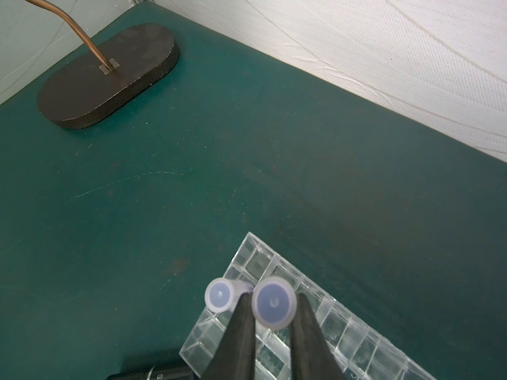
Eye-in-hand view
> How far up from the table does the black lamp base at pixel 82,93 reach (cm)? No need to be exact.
2 cm
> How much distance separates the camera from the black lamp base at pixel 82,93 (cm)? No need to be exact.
31 cm
